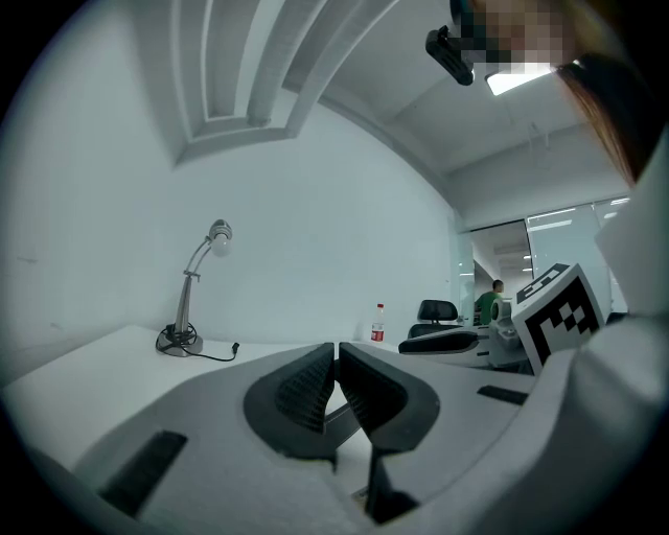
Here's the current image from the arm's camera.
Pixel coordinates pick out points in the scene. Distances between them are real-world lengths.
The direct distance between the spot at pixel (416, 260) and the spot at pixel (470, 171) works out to 265.0 centimetres.
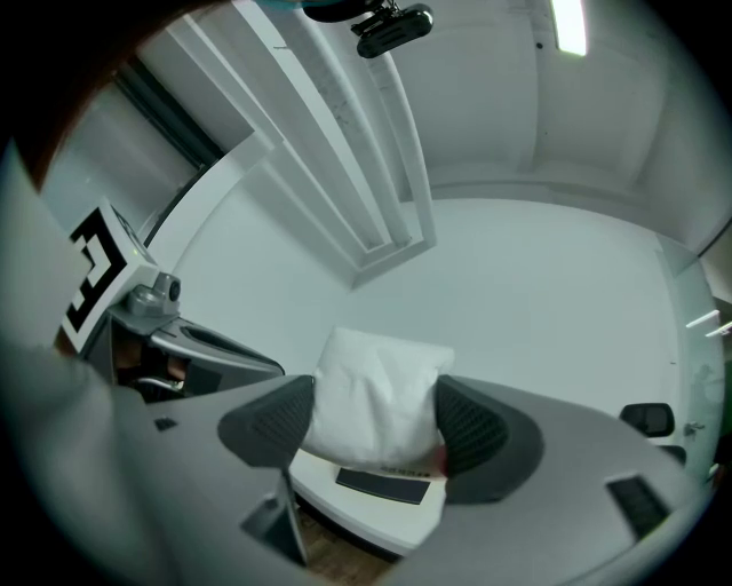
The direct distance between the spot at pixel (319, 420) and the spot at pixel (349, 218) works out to 122.1 centimetres.
